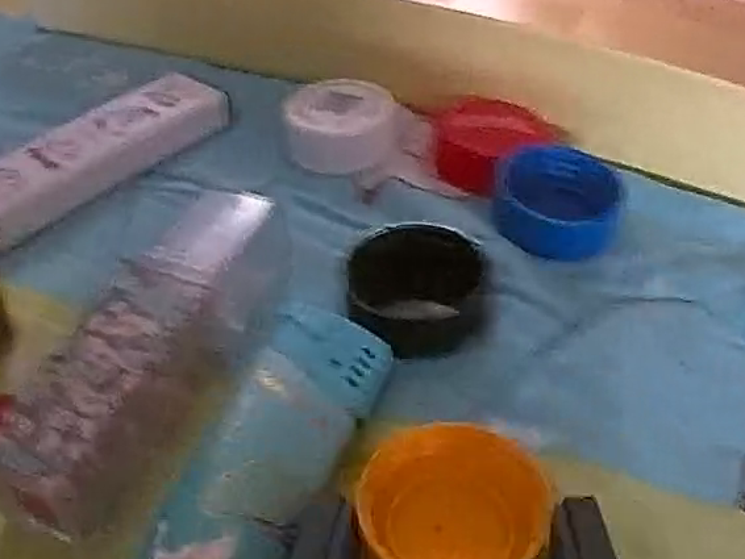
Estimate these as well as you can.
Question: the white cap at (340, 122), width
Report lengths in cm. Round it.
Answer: 3 cm

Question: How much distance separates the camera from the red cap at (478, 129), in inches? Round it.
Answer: 8 in

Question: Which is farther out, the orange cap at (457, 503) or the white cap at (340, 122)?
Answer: The white cap

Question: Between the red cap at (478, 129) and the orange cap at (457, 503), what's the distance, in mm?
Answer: 106 mm

